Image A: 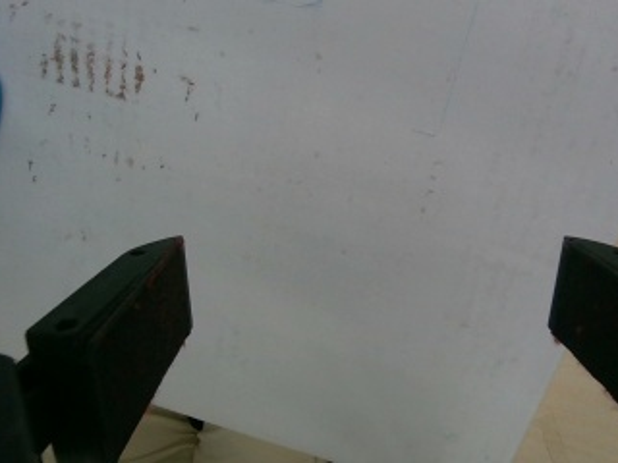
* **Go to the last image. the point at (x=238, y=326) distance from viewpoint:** 30.5 cm
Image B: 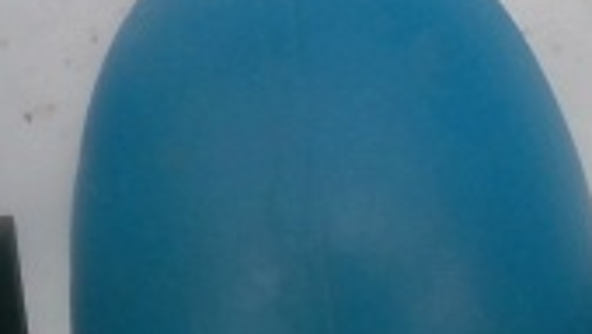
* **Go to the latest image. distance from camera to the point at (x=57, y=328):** 23.9 cm
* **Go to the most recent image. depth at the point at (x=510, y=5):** 21.6 cm
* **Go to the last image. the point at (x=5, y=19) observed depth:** 21.6 cm
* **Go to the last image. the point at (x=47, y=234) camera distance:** 23.1 cm
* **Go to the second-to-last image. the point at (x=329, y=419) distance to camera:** 30.9 cm
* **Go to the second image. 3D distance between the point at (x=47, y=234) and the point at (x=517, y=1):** 15.5 cm
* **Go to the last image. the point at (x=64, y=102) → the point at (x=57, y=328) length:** 7.4 cm
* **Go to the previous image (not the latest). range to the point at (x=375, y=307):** 28.2 cm
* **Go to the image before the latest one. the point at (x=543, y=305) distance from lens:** 26.1 cm
